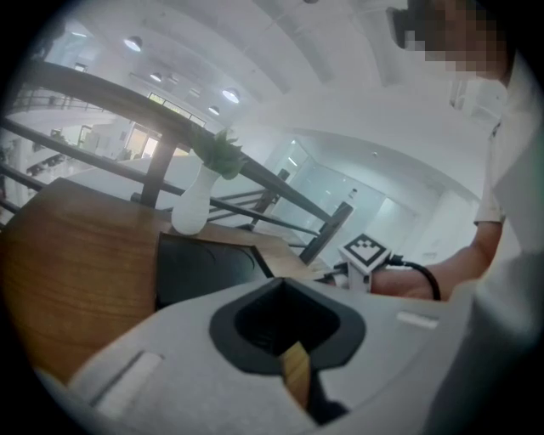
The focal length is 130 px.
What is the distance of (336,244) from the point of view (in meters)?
3.34

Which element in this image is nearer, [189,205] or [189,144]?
[189,205]

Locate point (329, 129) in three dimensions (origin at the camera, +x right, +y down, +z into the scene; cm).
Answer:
(85.8, -147.7, 185.0)

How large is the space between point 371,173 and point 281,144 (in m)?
2.63

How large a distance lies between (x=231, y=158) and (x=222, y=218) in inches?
82.33

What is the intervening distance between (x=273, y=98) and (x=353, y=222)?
4.70 meters

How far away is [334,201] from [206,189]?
3.77 m

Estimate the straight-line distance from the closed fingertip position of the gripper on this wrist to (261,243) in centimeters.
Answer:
49.9

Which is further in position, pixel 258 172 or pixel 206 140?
pixel 258 172

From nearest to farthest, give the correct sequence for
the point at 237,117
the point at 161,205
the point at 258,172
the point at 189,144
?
the point at 189,144 < the point at 258,172 < the point at 161,205 < the point at 237,117

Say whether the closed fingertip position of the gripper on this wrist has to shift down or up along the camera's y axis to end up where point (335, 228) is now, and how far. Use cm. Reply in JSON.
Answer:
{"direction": "down", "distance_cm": 9.7}

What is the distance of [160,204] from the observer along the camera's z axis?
1491 millimetres

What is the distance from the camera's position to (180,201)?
0.29 meters

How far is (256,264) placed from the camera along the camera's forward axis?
326 millimetres

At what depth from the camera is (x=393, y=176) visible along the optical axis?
260.4 cm

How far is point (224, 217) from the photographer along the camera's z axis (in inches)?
84.78

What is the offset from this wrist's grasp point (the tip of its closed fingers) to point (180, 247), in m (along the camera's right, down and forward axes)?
(-0.201, 0.008, 0.104)

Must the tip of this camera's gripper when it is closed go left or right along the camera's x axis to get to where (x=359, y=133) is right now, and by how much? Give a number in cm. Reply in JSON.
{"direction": "right", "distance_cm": 116.2}

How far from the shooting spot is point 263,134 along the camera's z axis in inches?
145.20

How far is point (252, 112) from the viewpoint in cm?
418.4

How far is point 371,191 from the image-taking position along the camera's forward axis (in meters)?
3.00

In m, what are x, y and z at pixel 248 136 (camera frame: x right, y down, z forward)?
(-1.105, -2.977, 4.240)

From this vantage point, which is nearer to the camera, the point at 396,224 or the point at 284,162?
the point at 396,224

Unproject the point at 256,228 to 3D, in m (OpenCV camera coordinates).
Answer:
(-0.479, 0.247, 2.736)

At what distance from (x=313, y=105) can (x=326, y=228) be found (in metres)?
2.66

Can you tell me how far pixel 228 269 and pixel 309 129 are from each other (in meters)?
2.67

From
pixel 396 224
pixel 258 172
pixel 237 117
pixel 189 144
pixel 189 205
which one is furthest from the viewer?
pixel 237 117
